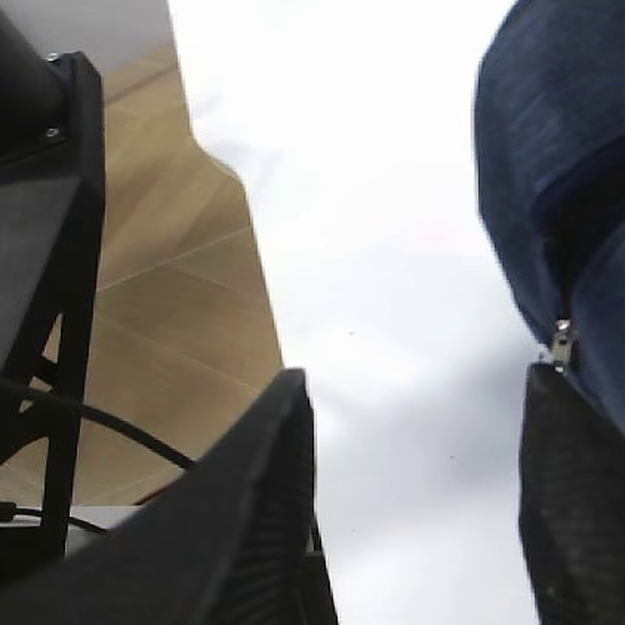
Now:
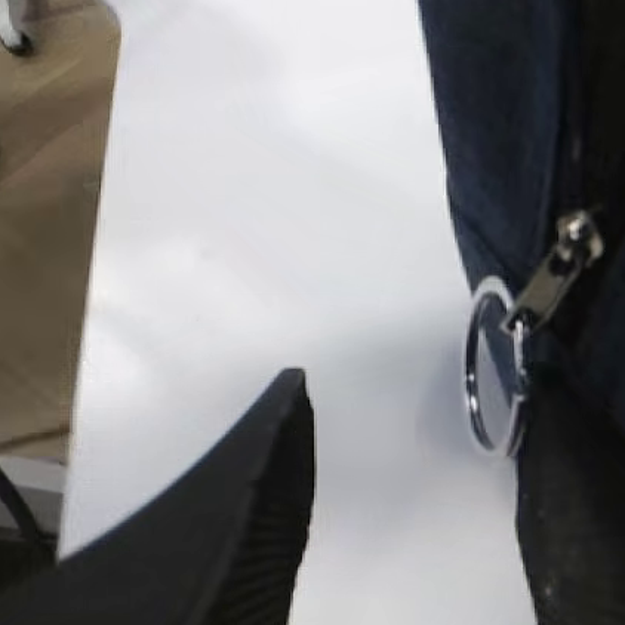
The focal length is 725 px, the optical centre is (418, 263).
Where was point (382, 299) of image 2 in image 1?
[423, 335]
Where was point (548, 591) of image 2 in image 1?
on the gripper
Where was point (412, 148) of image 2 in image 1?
[415, 226]
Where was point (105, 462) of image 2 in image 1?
hidden
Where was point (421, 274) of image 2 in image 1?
[442, 313]
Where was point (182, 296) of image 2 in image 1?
[301, 362]
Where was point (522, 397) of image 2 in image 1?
on the gripper
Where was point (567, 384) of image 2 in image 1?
on the gripper
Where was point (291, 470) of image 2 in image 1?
on the gripper
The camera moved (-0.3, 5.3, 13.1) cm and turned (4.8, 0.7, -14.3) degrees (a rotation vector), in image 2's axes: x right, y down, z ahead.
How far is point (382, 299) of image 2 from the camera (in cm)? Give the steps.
In image 1: (423, 335)
Lens distortion: small
Corrected for the turn = (423, 335) rotated by (-4.8, -0.7, 14.3) degrees = (388, 394)
Parallax in y = 394 − 299 = 95 px
Pixels from centre = 394 − 263 = 131 px
Depth = (focal length × move down − pixels from centre × move ahead) ÷ parallax = (725 × 5.3 − 131 × 13.1) ÷ 95 = (3842.5 − 1716.1) ÷ 95 = 2126.4 ÷ 95 = 22.4 cm
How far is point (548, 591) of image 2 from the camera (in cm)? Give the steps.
In image 1: it moves with the camera, so can't triangulate
Estimated depth ≈ 10.0 cm
